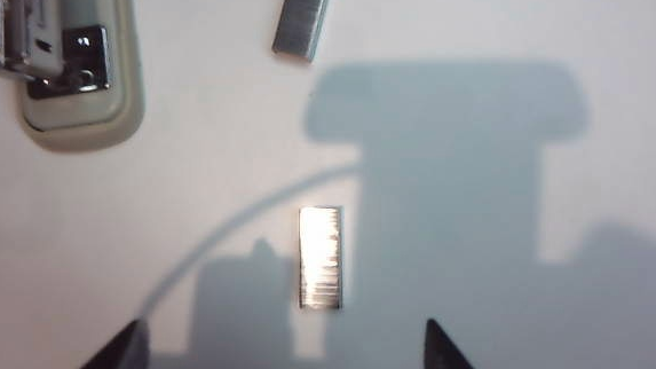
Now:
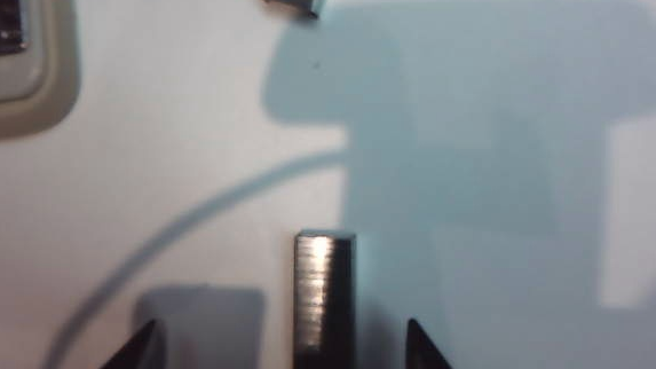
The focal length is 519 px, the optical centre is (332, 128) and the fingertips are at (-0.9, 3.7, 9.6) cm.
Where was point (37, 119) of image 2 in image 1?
[114, 136]
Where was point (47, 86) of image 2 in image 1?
[124, 113]
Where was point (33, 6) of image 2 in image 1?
[115, 58]
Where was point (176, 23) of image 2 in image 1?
[212, 68]
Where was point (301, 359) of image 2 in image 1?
[304, 293]
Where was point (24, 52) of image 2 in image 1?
[108, 90]
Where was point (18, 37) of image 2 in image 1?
[104, 80]
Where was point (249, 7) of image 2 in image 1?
[262, 56]
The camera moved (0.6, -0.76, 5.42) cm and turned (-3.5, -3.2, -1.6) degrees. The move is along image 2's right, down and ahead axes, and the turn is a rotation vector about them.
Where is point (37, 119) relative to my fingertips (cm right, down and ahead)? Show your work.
In image 1: (114, 136)
Lens distortion: small
Without the rotation = (114, 136) rotated by (3.5, 3.2, 1.6) degrees = (147, 99)
Disparity in x = 147 - 37 = 110 px
Pixels from centre = 147 - 332 = -185 px
Depth = (focal length * move right - pixels from centre * move ahead) / disparity = (519 * 0.6 - (-185) * 5.42) / 110 = (311.4 - (-1002.7)) / 110 = 1314.1 / 110 = 11.9 cm
Right of the camera = (x - centre x) * depth / focal length = (37 - 332) * 11.9 / 519 = -6.8 cm
Down from the camera = (y - centre y) * depth / focal length = (119 - 128) * 11.9 / 519 = -0.2 cm
From the fingertips = (right, down, depth) - fingertips = (-6.8, -0.2, 11.9) - (-0.9, 3.7, 9.6) = (-5.9, -3.9, 2.3) cm
If I closed now, would that point be between the fingertips? no
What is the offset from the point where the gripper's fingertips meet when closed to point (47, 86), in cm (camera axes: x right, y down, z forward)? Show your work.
In image 1: (124, 113)
Lens distortion: small
Without the rotation = (124, 113) rotated by (3.5, 3.2, 1.6) degrees = (157, 76)
Disparity in x = 157 - 47 = 110 px
Pixels from centre = 157 - 332 = -175 px
Depth = (focal length * move right - pixels from centre * move ahead) / disparity = (519 * 0.6 - (-175) * 5.42) / 110 = (311.4 - (-948.5)) / 110 = 1259.9 / 110 = 11.5 cm
Right of the camera = (x - centre x) * depth / focal length = (47 - 332) * 11.5 / 519 = -6.3 cm
Down from the camera = (y - centre y) * depth / focal length = (86 - 128) * 11.5 / 519 = -0.9 cm
From the fingertips = (right, down, depth) - fingertips = (-6.3, -0.9, 11.5) - (-0.9, 3.7, 9.6) = (-5.4, -4.6, 1.9) cm
If I closed now, would that point be between the fingertips? no
